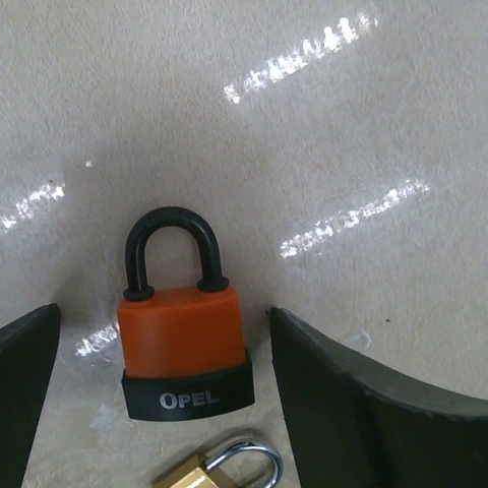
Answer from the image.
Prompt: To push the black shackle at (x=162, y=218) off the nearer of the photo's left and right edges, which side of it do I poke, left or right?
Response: Right.

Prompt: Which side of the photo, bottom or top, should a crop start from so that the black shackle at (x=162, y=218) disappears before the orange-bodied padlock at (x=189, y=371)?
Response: Top.

